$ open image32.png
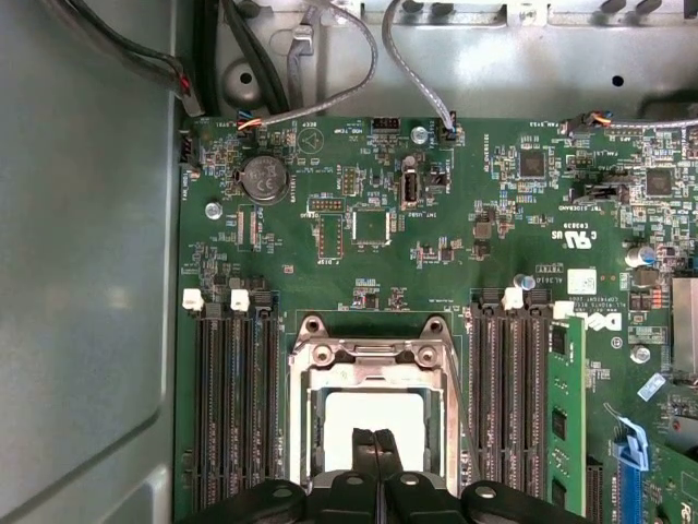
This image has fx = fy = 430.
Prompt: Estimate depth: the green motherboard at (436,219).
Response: 197 millimetres.

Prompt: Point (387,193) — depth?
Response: 198 millimetres.

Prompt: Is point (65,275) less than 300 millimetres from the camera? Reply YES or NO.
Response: YES.

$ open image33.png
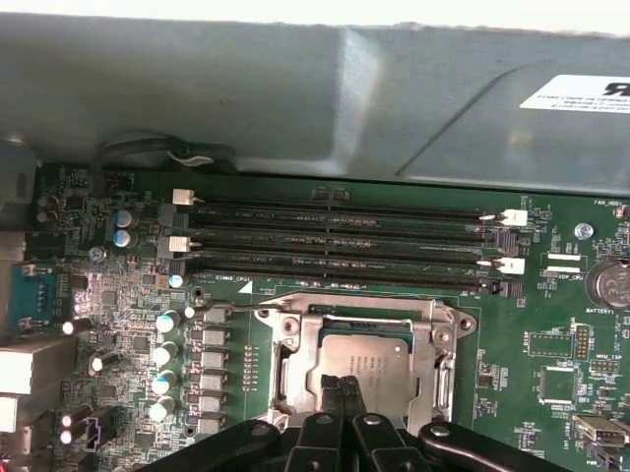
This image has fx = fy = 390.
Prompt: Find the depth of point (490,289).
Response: 170 millimetres.

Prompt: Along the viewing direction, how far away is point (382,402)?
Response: 173 millimetres.

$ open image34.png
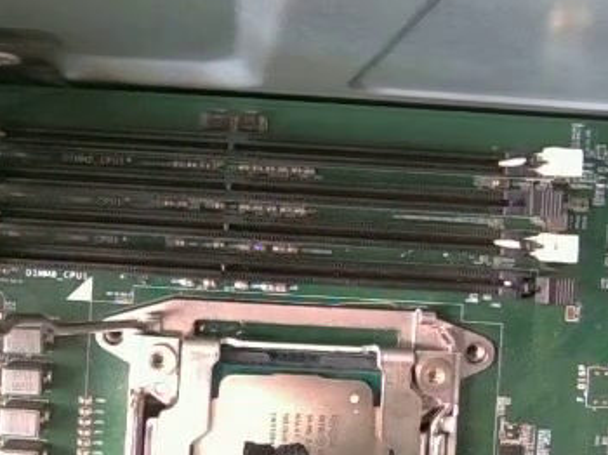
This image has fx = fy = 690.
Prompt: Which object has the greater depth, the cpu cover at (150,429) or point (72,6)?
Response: The cpu cover at (150,429).

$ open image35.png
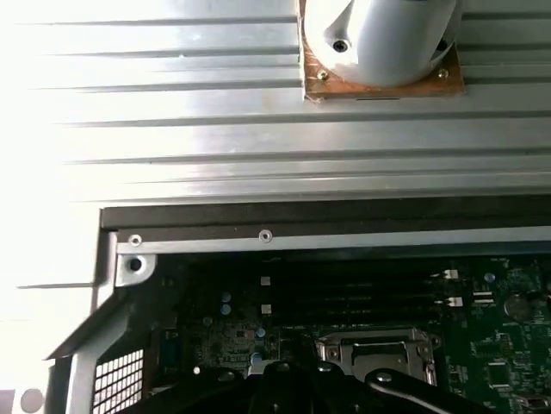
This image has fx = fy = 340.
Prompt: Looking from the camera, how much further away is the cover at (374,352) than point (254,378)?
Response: 145 millimetres.

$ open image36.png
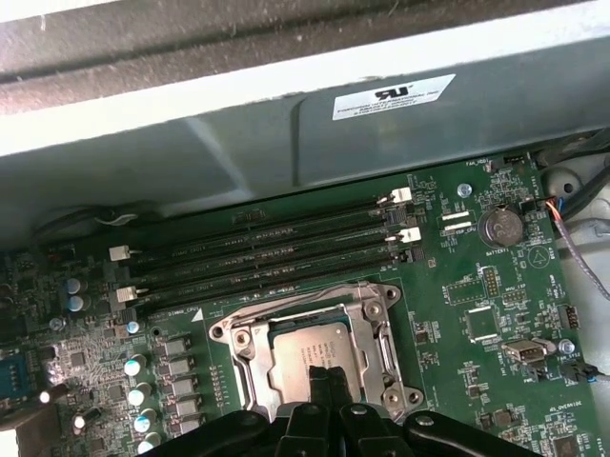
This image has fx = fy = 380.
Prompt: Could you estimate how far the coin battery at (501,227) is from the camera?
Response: 200 millimetres.

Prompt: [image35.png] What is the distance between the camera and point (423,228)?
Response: 132 millimetres.

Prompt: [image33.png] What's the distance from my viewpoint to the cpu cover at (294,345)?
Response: 179 millimetres.

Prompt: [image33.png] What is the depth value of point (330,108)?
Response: 102 millimetres.

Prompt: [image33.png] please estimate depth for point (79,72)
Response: 89 millimetres.

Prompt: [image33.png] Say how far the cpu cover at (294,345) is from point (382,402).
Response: 47 millimetres.

